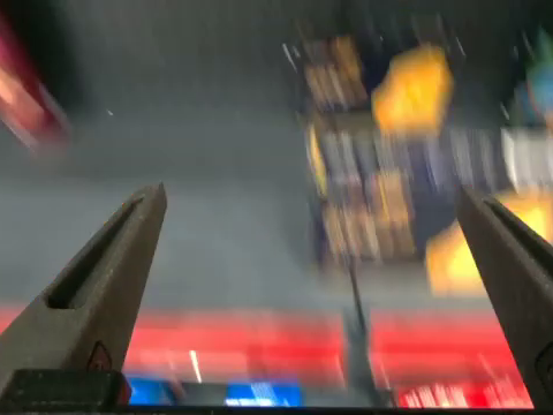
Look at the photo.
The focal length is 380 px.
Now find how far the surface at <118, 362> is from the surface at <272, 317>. ~7.8 inches
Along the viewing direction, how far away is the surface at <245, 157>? ~16.6 inches
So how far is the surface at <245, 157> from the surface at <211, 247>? ~5.2 inches
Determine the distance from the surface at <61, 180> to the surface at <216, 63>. ~8.7 inches
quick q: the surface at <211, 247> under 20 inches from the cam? yes
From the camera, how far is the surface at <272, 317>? ~10.9 inches
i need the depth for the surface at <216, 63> ~18.1 inches
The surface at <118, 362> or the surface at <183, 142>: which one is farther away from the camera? the surface at <183, 142>
